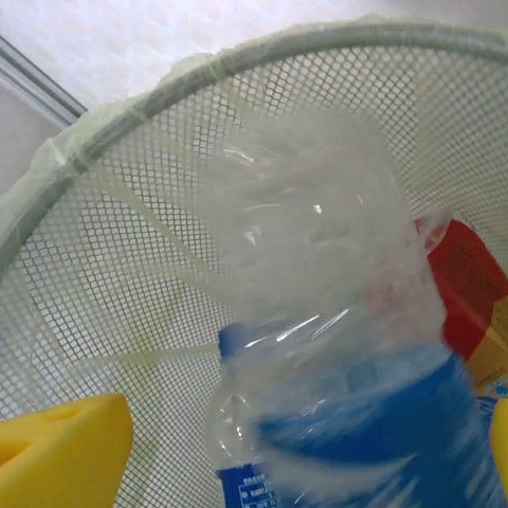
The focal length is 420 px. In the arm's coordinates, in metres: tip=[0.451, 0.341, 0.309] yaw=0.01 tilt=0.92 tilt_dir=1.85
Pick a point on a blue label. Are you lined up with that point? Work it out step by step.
Blue label: pixel (247, 487)
Going straight down, the gripper lands at: (374, 433)
Error right in the picture ~ -0.067 m
Error up in the picture ~ -0.020 m
Picture right, in the arm's axes = (cos(yaw), sin(yaw)) = (cos(0.01), sin(0.01)) = (1.000, 0.010)
Picture up, in the arm's axes = (-sin(yaw), cos(yaw)) = (-0.010, 1.000)
Move = error right * picture right + error up * picture up = -0.067 * (1.000, 0.010) + (-0.020) * (-0.010, 1.000) = (-0.067, -0.021) m
Target = tip + move = (0.451, 0.341) + (-0.067, -0.021) = (0.384, 0.320) m
Length of the move = sqrt((-0.067)**2 + (-0.021)**2) = 0.070 m
Lined up (within 0.02 m)? 0.070 >= 0.02, so no
